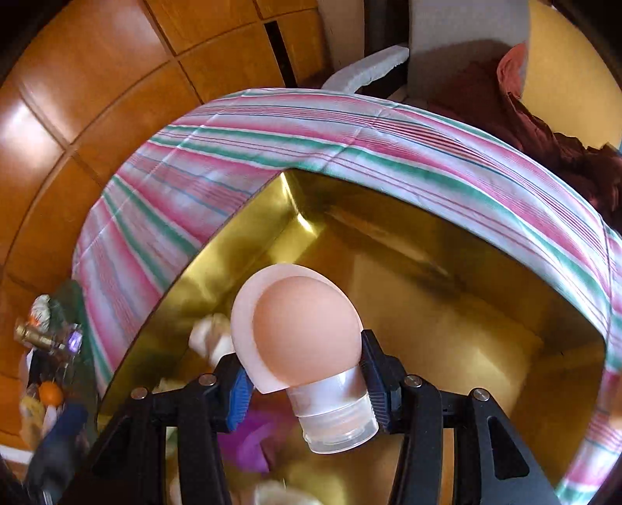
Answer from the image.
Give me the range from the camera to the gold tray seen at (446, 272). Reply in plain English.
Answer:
The estimated depth of the gold tray seen at (446, 272) from the camera is 6 inches.
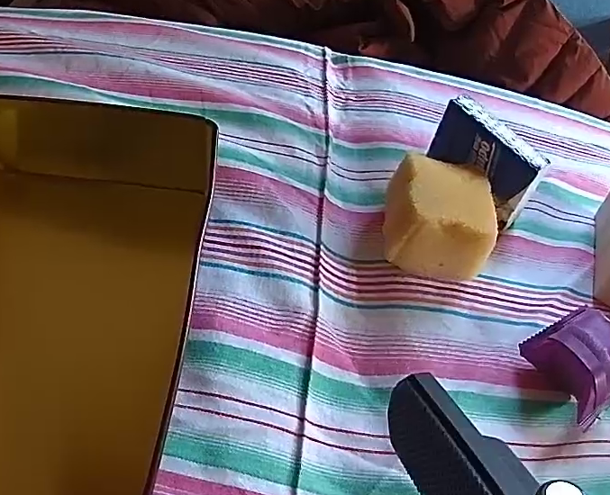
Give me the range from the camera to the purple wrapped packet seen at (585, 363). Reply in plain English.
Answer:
The estimated depth of the purple wrapped packet seen at (585, 363) from the camera is 10 inches.
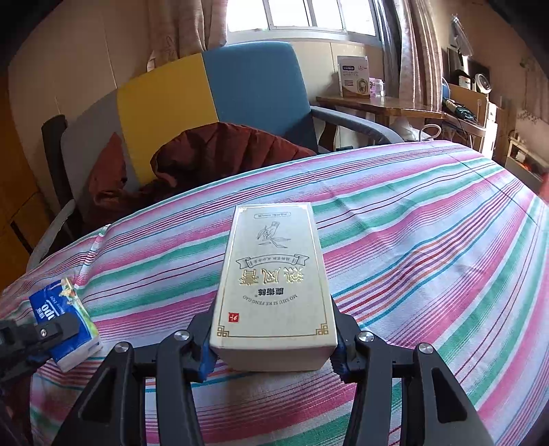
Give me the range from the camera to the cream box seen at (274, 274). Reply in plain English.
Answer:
The estimated depth of the cream box seen at (274, 274) from the camera is 4 inches.
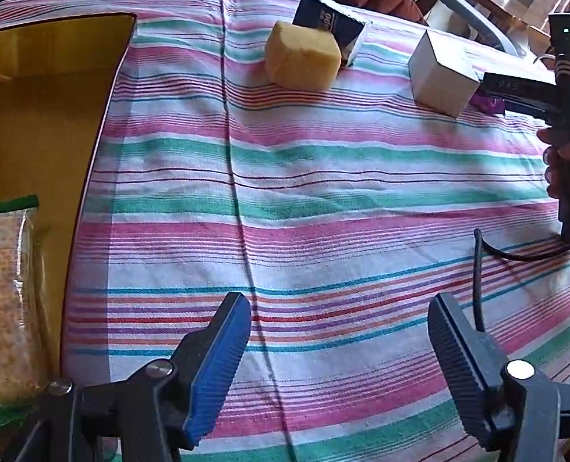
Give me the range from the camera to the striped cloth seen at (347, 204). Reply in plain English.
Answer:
The estimated depth of the striped cloth seen at (347, 204) from the camera is 9 inches.
